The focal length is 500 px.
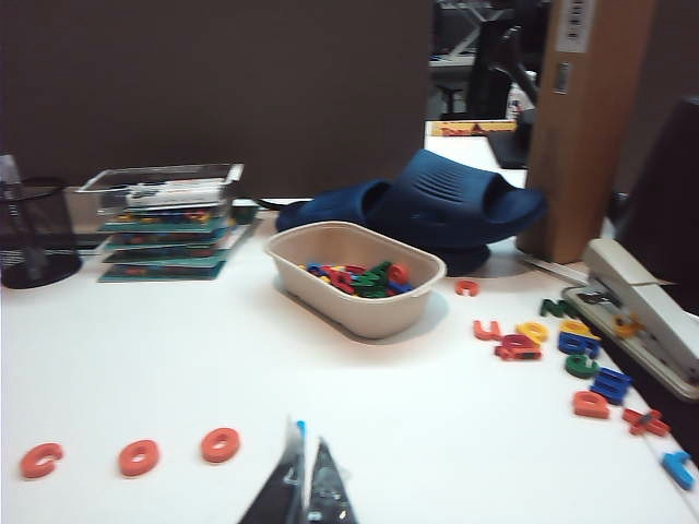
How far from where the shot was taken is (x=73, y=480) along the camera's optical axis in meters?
0.299

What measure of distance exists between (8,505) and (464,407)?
0.942 feet

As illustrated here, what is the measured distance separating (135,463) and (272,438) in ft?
0.273

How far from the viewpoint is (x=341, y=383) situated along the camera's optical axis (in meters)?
0.378

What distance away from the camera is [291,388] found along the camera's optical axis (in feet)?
1.231

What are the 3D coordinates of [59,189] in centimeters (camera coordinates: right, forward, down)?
(-31.7, 53.4, -7.6)

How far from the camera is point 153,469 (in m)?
0.307

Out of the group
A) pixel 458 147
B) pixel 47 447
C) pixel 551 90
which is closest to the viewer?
pixel 47 447

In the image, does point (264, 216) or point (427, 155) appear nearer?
point (427, 155)

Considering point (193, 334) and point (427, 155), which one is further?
point (427, 155)

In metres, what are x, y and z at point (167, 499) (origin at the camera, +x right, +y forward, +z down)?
(-0.108, 0.286, 0.137)

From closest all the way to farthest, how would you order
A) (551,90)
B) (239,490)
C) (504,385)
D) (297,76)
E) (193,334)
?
(239,490)
(504,385)
(193,334)
(551,90)
(297,76)

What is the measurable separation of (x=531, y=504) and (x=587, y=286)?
0.889 ft

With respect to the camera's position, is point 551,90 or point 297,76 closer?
point 551,90

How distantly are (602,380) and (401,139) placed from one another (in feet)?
1.409

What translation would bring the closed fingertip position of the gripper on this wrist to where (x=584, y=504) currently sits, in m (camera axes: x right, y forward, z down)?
(0.137, 0.182, 0.099)

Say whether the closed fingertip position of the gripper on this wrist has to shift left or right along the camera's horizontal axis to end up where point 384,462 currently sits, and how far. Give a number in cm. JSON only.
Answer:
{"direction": "right", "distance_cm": 2.7}

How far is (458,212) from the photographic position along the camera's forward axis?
0.505 metres

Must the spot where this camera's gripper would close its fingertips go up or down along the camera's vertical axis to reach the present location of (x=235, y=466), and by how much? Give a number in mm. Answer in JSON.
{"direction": "down", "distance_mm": 90}

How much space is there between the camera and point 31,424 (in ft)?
1.130

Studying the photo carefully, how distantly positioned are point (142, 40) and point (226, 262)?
306mm

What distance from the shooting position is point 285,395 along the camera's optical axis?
14.46 inches

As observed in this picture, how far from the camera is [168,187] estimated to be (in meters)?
0.612

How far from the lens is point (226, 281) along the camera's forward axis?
0.540m

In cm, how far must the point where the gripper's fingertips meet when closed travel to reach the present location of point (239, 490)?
22.6

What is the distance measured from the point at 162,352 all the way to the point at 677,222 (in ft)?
1.677

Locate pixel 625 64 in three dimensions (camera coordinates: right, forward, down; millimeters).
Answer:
(258, 477, -187)
